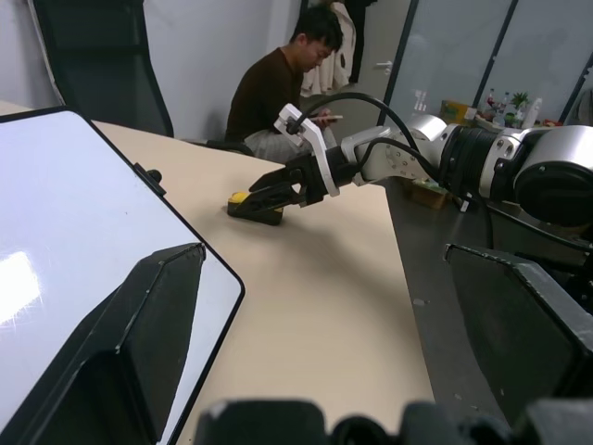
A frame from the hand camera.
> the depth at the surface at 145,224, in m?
0.300 metres
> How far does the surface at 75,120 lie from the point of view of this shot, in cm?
28.7 centimetres
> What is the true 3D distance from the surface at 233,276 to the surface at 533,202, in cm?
28.0 centimetres
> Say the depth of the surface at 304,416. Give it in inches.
2.0 inches
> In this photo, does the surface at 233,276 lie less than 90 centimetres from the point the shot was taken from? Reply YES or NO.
YES
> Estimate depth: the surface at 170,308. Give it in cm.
7.6 centimetres
